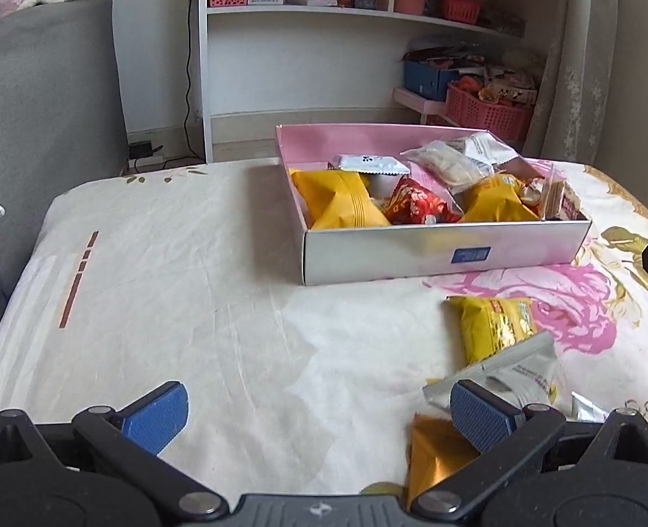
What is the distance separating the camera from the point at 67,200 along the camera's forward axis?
359 millimetres

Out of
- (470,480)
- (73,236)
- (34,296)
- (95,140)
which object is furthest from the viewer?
(95,140)

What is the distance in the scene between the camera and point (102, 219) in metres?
0.331

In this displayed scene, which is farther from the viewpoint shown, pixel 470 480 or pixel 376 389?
pixel 376 389

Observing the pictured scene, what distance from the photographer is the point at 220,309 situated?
0.853 ft

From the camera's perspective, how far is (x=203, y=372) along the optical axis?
0.221 metres

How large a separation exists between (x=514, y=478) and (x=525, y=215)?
0.278 meters

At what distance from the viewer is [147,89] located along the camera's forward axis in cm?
101.8

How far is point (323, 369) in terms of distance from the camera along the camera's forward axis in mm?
230

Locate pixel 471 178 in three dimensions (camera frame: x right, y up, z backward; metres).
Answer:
(0.125, 0.073, -0.326)

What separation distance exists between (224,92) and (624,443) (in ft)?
4.197

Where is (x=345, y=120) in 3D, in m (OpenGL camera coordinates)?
(0.072, 0.480, -1.314)

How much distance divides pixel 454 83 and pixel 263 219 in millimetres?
965

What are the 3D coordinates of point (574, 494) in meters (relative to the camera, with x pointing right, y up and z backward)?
(0.044, -0.040, -0.053)

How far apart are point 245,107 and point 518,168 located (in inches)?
39.74

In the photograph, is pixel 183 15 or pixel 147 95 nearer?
pixel 183 15

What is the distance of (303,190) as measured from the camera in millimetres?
331

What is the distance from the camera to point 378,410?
0.210m

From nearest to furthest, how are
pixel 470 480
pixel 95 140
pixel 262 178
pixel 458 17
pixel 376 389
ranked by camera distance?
pixel 470 480 → pixel 376 389 → pixel 262 178 → pixel 95 140 → pixel 458 17

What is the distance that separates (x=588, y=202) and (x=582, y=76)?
0.600 meters

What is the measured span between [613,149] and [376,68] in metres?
0.781

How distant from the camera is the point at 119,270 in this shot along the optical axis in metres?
0.281

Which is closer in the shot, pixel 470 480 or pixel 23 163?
pixel 470 480
